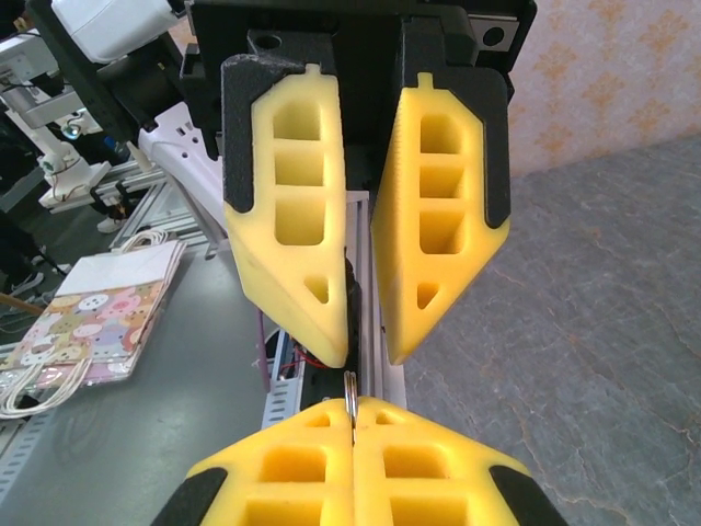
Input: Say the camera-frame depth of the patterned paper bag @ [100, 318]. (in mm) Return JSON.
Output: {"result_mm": 684}
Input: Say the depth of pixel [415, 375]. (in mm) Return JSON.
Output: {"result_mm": 484}
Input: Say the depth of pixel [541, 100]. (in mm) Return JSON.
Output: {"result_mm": 655}
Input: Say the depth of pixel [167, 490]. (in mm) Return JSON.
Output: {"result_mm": 463}
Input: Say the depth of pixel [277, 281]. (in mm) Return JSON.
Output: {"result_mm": 88}
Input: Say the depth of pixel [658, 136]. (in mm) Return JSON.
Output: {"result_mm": 690}
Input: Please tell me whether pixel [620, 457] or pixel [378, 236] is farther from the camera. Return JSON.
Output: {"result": "pixel [620, 457]"}
